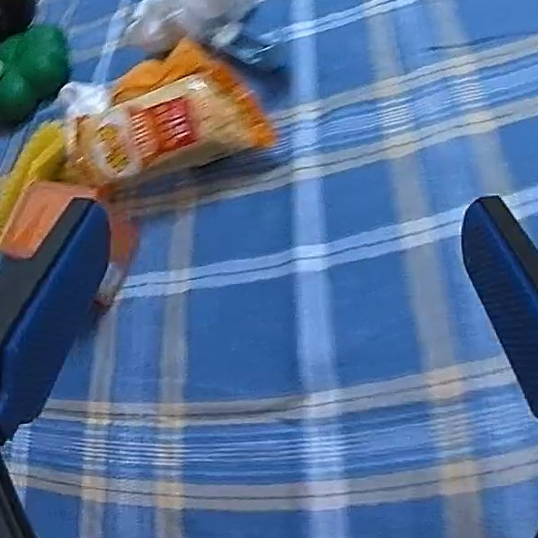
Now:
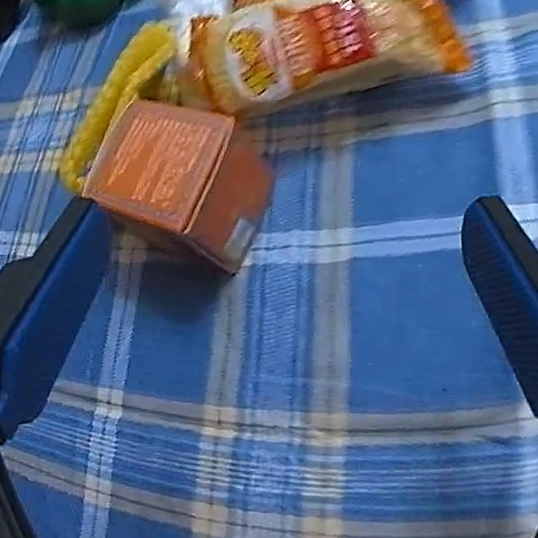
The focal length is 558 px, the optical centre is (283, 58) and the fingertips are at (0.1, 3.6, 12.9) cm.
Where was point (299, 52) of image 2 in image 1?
[145, 139]
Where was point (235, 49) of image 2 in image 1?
[101, 139]
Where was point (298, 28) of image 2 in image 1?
[144, 122]
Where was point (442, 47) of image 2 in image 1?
[253, 129]
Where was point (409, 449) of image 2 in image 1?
[227, 428]
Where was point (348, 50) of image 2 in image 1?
[179, 136]
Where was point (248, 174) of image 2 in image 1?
[119, 233]
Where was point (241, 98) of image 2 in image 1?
[105, 176]
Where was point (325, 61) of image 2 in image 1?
[162, 145]
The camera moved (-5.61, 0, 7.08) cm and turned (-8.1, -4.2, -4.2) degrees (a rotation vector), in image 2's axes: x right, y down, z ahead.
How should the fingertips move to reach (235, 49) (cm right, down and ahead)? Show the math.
Match in image 1: (101, 139)
Lens distortion: too large to triangulate
Depth by eye ≈ 21.0 cm
Right of the camera = (x - centre x) * depth / focal length = (235 - 283) * 21.0 / 558 = -1.8 cm
Down from the camera = (y - centre y) * depth / focal length = (49 - 58) * 21.0 / 558 = -0.3 cm
Offset = (right, down, depth) - fingertips = (-1.8, -0.3, 21.0) - (0.1, 3.6, 12.9) = (-1.9, -3.9, 8.1) cm
Between the fingers? no
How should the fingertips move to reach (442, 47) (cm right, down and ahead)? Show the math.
Match in image 1: (253, 129)
Lens distortion: small
Corrected for the turn = (253, 129) rotated by (8.1, 4.2, 4.2) degrees = (292, 49)
Shift in x = 292 - 442 = -150 px
Pixels from centre = 292 - 283 = 9 px
Depth = (focal length * move right - pixels from centre * move ahead) / shift = (558 * (-5.61) - 9 * 7.08) / (-150) = (-3130.38 - 63.72) / (-150) = -3194.1 / (-150) = 21.3 cm
Right of the camera = (x - centre x) * depth / focal length = (442 - 283) * 21.3 / 558 = 6.1 cm
Down from the camera = (y - centre y) * depth / focal length = (47 - 58) * 21.3 / 558 = -0.4 cm
Offset = (right, down, depth) - fingertips = (6.1, -0.4, 21.3) - (0.1, 3.6, 12.9) = (6.0, -4.0, 8.4) cm
Between the fingers? no
